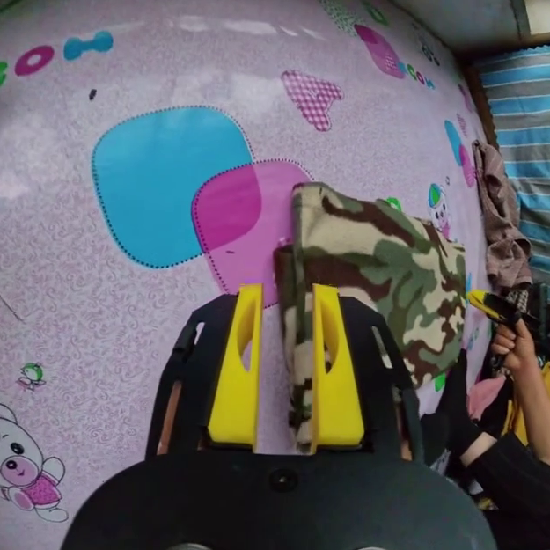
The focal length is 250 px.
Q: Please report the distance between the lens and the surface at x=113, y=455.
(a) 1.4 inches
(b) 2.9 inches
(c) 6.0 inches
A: c
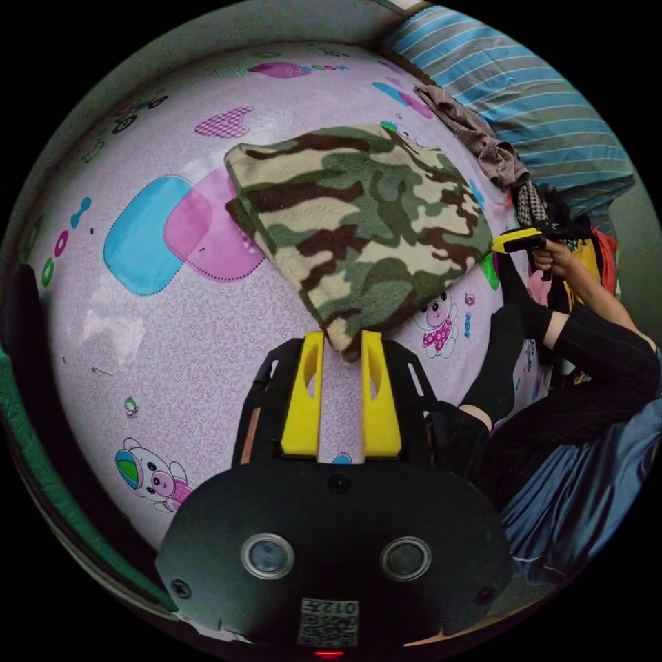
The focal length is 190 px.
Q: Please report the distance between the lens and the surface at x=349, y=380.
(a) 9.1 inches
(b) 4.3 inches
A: a
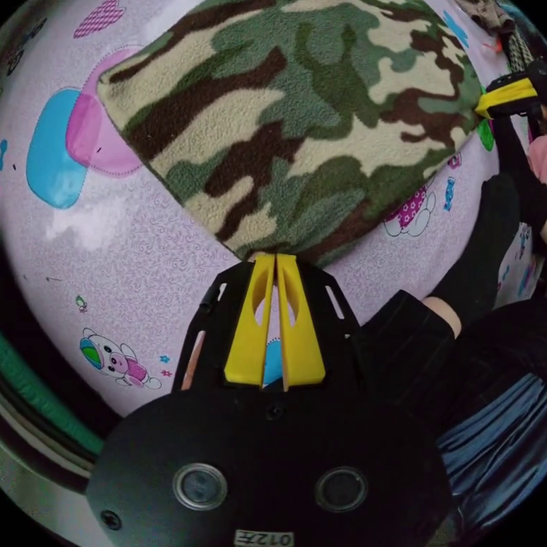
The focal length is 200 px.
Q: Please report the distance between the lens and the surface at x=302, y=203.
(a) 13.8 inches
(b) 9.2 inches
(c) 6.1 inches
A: c
